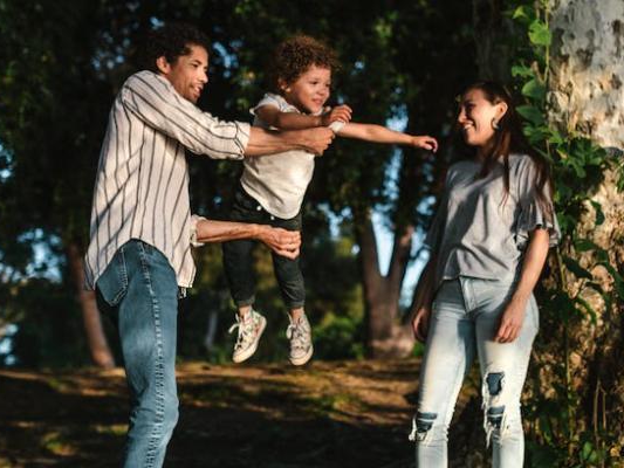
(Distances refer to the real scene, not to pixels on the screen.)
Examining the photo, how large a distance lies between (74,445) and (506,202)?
5119mm

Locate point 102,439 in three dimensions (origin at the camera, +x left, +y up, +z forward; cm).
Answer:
(174, -171, 856)

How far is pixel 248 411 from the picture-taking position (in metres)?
9.58

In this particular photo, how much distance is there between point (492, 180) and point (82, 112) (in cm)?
933

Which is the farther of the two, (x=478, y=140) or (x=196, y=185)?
(x=196, y=185)

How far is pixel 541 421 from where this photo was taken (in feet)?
18.0

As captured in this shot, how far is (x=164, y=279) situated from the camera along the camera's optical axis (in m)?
3.97

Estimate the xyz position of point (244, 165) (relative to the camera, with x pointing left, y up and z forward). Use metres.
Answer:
(0.34, 0.34, 5.16)

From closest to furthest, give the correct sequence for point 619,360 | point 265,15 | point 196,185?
point 619,360 < point 265,15 < point 196,185

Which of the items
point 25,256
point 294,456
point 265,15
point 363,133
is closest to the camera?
point 363,133

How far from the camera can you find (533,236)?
4.45 m

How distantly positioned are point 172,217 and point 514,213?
58.6 inches

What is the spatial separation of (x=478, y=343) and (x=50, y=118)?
29.3 ft

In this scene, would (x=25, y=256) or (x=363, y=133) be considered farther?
(x=25, y=256)

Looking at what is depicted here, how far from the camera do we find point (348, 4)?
11349mm

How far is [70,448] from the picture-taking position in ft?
27.1

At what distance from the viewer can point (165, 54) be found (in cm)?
424

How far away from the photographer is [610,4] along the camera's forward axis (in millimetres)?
5414

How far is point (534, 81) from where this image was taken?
207 inches

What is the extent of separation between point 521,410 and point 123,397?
20.0 feet

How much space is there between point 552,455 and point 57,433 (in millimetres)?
4792

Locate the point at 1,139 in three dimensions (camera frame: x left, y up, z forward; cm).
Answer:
(321, 97, 1066)

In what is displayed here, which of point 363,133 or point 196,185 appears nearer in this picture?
point 363,133
